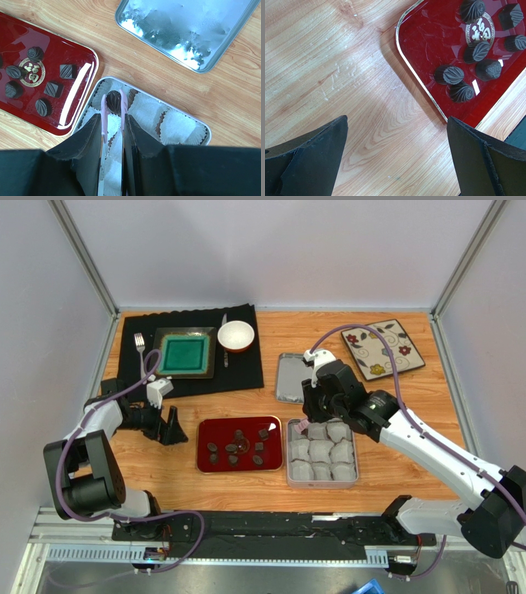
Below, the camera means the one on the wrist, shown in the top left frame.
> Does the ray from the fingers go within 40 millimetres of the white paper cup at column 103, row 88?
no
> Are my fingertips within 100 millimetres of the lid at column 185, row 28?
no
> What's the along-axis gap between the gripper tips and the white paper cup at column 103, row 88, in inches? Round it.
Estimated 5 inches.
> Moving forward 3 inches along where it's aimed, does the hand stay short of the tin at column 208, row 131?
no
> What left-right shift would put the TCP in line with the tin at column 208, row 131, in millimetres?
140 millimetres to the right or so.
